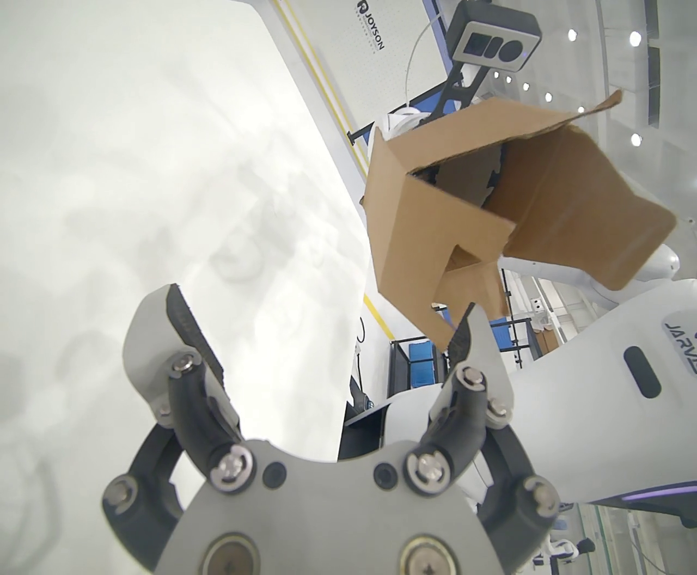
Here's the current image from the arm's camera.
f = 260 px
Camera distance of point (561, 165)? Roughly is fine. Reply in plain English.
The range from the camera to point (561, 165) is 0.12 m.

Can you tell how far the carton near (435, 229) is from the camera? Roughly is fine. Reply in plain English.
The camera is separated from the carton near (435, 229) by 0.13 m.

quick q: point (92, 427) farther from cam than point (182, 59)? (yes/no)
no

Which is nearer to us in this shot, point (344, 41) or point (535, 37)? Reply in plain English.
Point (344, 41) and point (535, 37) differ in depth, and the closer of them is point (535, 37).

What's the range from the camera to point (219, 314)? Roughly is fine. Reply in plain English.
Point (219, 314) sits 0.26 m from the camera.

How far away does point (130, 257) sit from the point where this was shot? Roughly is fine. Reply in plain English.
Point (130, 257) is at a depth of 0.20 m.

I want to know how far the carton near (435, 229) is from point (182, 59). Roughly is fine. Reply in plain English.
The Euclidean distance from the carton near (435, 229) to point (182, 59) measures 0.38 m.

